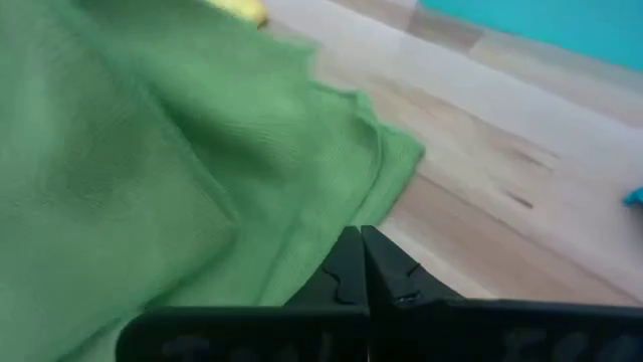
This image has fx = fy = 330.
Query: How much distance separates the camera from the crumpled bright green microfiber cloth @ (151, 172) in metres? Reply in plain English.
Result: I'd say 0.147 m.
Query: distance from camera to pixel (216, 95) in metres? Reply in plain English.
Result: About 0.166 m from the camera.
Query: Estimate the camera's range to pixel (596, 92). Give it in metres. Reply in plain English.
Result: Pixel (596, 92) sits about 0.192 m away.
Query: Which object has the greater depth, pixel (171, 305) or pixel (486, 24)? Reply in plain English.
Result: Pixel (486, 24) lies farther out.
Query: What's the distance from my viewpoint to pixel (426, 295) in metres? Reply in plain English.
Result: It's about 0.062 m away.
